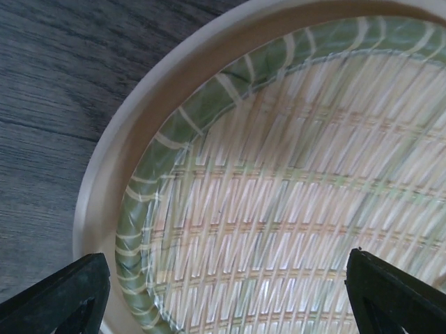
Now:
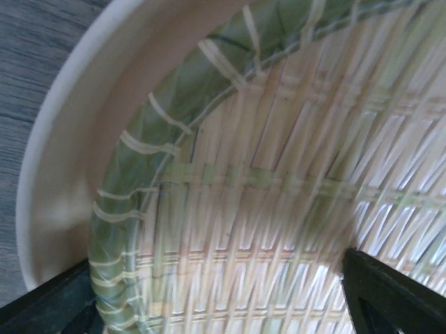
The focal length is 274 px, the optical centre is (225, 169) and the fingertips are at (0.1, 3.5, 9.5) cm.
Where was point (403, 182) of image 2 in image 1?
[338, 168]
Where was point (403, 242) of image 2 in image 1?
[339, 212]
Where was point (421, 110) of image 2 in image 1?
[347, 120]
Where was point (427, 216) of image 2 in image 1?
[354, 191]
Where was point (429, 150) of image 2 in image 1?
[352, 146]
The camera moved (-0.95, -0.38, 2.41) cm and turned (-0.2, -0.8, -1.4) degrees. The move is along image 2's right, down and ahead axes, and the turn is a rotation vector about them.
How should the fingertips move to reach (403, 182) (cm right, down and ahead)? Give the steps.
Same point in image 1: (338, 168)
Lens distortion: small
Corrected for the turn = (338, 168) rotated by (0.2, 0.8, 1.4) degrees = (343, 170)
Shift in x = 343 − 403 = -60 px
Pixels from centre = 343 − 225 = 118 px
Depth = (focal length × move right − pixels from centre × move ahead) ÷ shift = (274 × (-0.95) − 118 × 2.41) ÷ (-60) = (-260.3 − 284.38) ÷ (-60) = -544.68 ÷ (-60) = 9.1 cm
Right of the camera = (x − centre x) × depth ÷ focal length = (403 − 225) × 9.1 ÷ 274 = 5.9 cm
Down from the camera = (y − centre y) × depth ÷ focal length = (182 − 169) × 9.1 ÷ 274 = 0.4 cm
From the fingertips = (right, down, depth) − fingertips = (5.9, 0.4, 9.1) − (0.1, 3.5, 9.5) = (5.8, -3.1, -0.4) cm
Between the fingers? no
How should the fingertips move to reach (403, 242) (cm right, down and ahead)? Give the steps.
Same point in image 1: (339, 212)
Lens distortion: small
Corrected for the turn = (339, 212) rotated by (0.2, 0.8, 1.4) degrees = (342, 214)
Shift in x = 342 − 403 = -61 px
Pixels from centre = 342 − 225 = 117 px
Depth = (focal length × move right − pixels from centre × move ahead) ÷ shift = (274 × (-0.95) − 117 × 2.41) ÷ (-61) = (-260.3 − 281.97) ÷ (-61) = -542.27 ÷ (-61) = 8.9 cm
Right of the camera = (x − centre x) × depth ÷ focal length = (403 − 225) × 8.9 ÷ 274 = 5.8 cm
Down from the camera = (y − centre y) × depth ÷ focal length = (242 − 169) × 8.9 ÷ 274 = 2.4 cm
From the fingertips = (right, down, depth) − fingertips = (5.8, 2.4, 8.9) − (0.1, 3.5, 9.5) = (5.7, -1.1, -0.6) cm
Between the fingers? no
